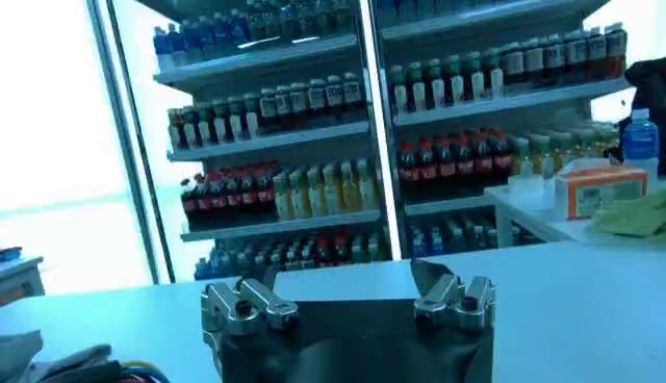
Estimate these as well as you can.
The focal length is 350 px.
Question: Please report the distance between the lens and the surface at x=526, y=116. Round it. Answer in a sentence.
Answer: The range from the camera to the surface at x=526, y=116 is 0.99 m.

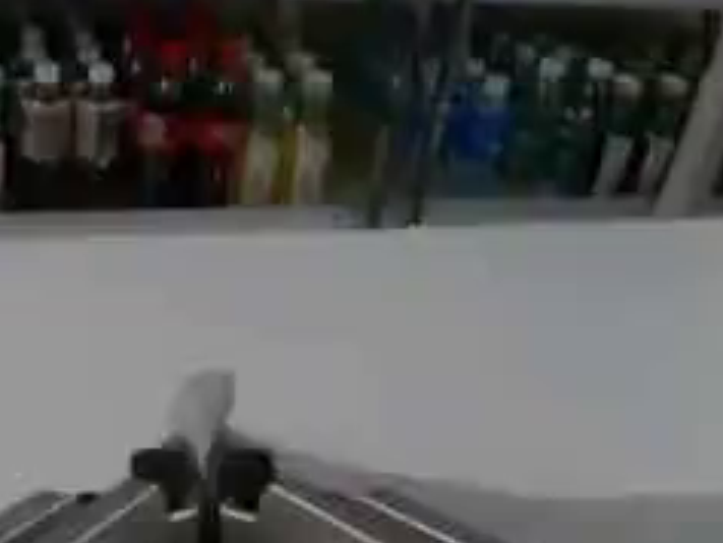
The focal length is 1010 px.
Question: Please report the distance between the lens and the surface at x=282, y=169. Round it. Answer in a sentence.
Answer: The range from the camera to the surface at x=282, y=169 is 1.33 m.

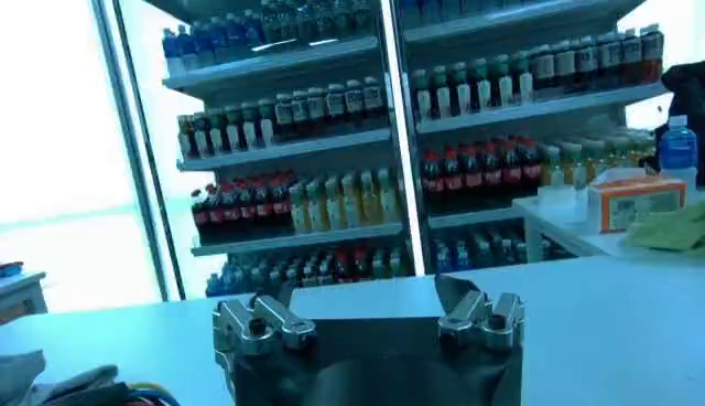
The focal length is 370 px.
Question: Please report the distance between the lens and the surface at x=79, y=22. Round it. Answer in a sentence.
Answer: The range from the camera to the surface at x=79, y=22 is 1.80 m.

